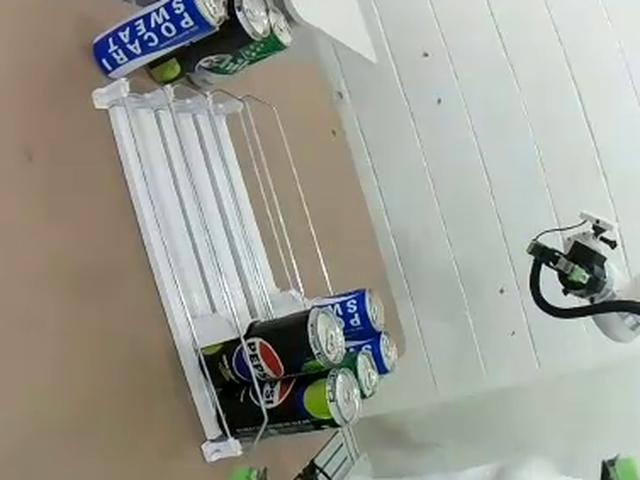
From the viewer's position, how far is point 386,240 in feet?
6.852

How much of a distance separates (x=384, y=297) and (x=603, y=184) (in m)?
1.041

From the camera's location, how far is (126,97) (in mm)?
593

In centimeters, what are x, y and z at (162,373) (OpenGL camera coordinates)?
(-15.0, -12.4, -55.5)

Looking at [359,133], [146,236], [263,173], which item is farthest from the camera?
[359,133]

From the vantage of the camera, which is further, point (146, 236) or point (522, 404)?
point (522, 404)

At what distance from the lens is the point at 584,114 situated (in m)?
1.803

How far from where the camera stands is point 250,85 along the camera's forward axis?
34.84 inches

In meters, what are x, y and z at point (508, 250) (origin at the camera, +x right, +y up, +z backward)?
(0.610, -0.026, -1.924)

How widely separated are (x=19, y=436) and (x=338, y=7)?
1.298m

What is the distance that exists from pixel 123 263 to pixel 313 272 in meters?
0.393

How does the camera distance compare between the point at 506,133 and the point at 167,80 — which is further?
the point at 506,133

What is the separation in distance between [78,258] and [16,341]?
0.344 ft

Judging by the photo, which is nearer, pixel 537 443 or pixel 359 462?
pixel 359 462

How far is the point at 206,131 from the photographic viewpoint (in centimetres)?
72.8

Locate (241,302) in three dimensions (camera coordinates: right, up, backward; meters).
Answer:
(-0.090, -0.071, -0.698)

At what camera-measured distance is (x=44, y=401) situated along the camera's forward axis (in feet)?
1.394

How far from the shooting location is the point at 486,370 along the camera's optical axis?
1.960 metres

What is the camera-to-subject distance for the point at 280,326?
0.548 meters

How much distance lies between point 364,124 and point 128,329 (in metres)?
1.667

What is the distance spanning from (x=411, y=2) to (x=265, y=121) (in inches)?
52.71

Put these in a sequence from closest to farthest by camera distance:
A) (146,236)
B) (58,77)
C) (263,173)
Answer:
(58,77) < (146,236) < (263,173)

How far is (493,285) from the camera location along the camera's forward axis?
1.946 m
